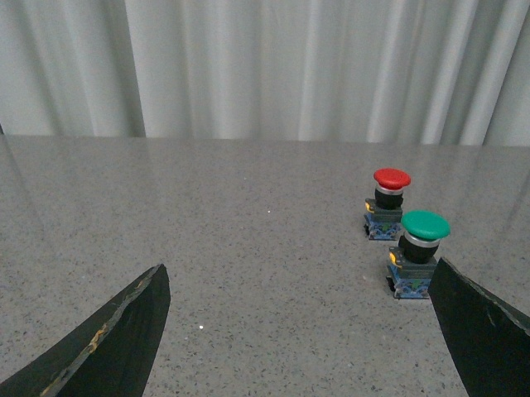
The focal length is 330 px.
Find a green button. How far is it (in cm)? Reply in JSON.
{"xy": [426, 225], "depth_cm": 26.6}
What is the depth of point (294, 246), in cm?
36.5
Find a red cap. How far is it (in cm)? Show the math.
Position in the image: (391, 178)
Edge pixels: (375, 179), (410, 179)
Apparent size = 410 - 375 = 35 px
True size ≈ 3.5 cm
Depth = focal length * true size / apparent size = 330 * 3.5 / 35 = 33.0 cm
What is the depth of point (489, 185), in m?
0.503
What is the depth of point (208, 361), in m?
0.241
